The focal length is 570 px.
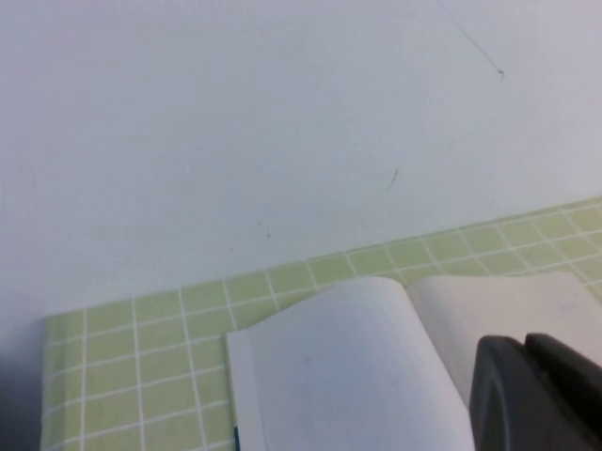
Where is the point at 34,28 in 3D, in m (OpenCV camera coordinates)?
(-0.190, -0.148, 0.413)

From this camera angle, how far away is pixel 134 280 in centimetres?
60.0

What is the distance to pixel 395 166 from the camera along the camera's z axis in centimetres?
60.5

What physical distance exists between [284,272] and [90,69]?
0.30m

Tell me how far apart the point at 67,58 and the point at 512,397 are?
1.425 feet

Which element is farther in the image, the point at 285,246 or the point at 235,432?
the point at 285,246

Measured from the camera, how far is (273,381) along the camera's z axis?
0.51m

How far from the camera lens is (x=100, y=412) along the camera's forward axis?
0.50 m

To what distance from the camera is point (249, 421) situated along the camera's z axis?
19.15 inches

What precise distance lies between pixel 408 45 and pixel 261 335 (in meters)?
0.31

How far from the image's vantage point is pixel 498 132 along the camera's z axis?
615 mm

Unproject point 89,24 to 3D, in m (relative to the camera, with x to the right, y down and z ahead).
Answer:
(-0.153, -0.154, 0.422)

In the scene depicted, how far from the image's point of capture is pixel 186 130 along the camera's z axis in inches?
19.79

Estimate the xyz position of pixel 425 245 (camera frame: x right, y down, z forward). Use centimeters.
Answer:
(15.3, 1.5, 67.9)

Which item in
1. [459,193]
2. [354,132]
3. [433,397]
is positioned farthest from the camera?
[459,193]

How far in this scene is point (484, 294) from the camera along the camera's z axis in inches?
23.38

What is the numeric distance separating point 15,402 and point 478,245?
22.55 inches

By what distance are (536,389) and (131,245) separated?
0.52 meters

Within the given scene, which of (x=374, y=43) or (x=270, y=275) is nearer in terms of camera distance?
(x=374, y=43)

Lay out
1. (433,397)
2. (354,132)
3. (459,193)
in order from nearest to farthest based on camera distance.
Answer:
(433,397)
(354,132)
(459,193)

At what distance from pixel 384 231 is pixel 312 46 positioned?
0.835ft

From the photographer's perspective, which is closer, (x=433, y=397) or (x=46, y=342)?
(x=433, y=397)

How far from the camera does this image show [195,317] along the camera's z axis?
0.59 meters
